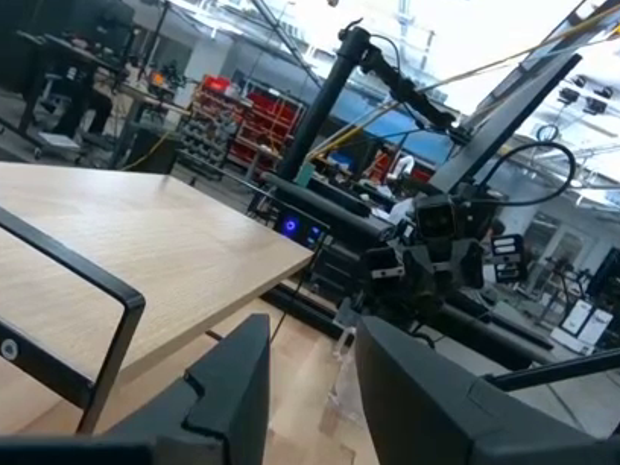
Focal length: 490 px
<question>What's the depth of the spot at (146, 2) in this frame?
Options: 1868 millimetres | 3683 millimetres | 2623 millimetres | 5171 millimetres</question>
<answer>3683 millimetres</answer>
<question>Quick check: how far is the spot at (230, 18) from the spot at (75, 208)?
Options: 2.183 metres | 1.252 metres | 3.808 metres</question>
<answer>3.808 metres</answer>
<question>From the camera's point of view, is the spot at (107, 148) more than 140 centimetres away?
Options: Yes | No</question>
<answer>Yes</answer>
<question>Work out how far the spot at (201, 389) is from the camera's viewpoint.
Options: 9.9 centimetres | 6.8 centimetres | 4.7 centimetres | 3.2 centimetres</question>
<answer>6.8 centimetres</answer>
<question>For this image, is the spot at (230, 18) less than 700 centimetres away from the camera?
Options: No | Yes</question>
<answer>Yes</answer>
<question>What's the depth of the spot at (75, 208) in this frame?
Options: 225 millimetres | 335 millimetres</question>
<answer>335 millimetres</answer>
